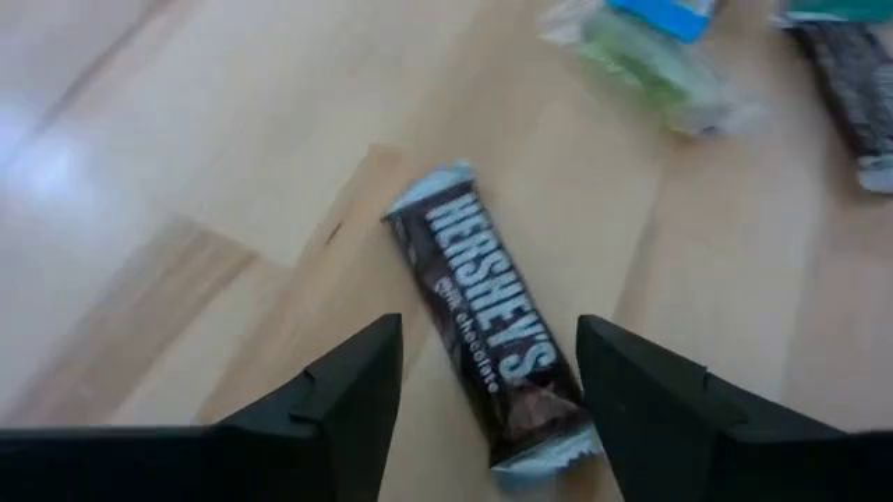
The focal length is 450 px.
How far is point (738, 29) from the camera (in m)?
0.166
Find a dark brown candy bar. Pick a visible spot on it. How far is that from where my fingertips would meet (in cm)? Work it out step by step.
Where the fingertips would meet: at (492, 334), depth ≈ 11.0 cm
Dark brown candy bar: at (509, 363), depth ≈ 11.1 cm
Forward = object depth - fingertip depth = 11.1 - 11.0 = 0.1 cm
Right of the fingertips ≈ 0.4 cm
Down from the fingertips ≈ 0.7 cm
Straight-line distance = √(forward² + right² + down²) = √(0.1² + 0.4² + 0.7²) = 0.8 cm
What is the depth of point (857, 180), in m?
0.142
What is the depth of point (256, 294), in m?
0.125
